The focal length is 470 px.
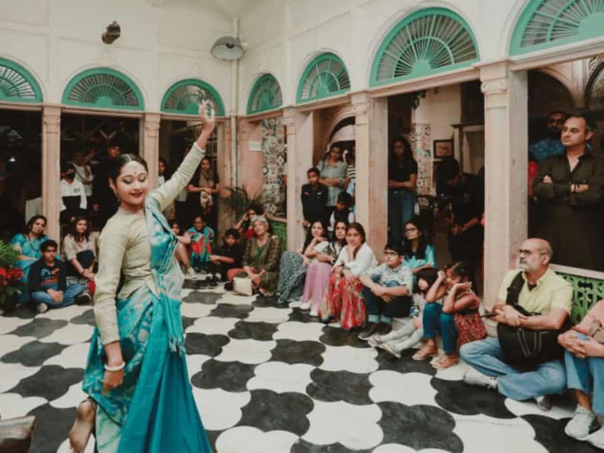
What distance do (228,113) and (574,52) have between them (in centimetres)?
583

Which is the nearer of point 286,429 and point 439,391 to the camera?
point 286,429

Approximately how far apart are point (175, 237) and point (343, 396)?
2007mm

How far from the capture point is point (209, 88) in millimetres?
8206

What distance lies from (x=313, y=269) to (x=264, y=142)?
11.3 ft

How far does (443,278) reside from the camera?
401 cm

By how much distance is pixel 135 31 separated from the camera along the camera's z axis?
7495mm

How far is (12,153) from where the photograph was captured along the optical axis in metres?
9.34

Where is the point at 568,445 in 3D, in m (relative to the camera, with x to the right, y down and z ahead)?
(1.57, 1.29, 2.77)

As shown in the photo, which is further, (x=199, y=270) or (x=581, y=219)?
(x=199, y=270)

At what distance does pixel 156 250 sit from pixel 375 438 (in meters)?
1.82

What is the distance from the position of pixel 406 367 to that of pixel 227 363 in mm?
1517

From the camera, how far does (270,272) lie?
637 centimetres

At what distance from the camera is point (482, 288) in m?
5.66

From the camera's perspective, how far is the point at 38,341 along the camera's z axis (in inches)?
180

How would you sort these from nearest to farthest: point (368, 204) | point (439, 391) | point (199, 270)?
point (439, 391)
point (368, 204)
point (199, 270)

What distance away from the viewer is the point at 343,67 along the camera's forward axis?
19.5 ft

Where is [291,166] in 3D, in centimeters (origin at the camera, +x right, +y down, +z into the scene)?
(-16, -91, 703)

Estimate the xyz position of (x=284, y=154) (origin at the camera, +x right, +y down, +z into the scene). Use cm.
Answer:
(-30, -122, 790)

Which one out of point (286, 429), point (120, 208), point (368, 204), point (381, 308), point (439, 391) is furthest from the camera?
point (368, 204)

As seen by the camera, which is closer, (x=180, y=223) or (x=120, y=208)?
(x=120, y=208)

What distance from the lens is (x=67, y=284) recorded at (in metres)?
6.04

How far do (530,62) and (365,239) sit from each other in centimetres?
247
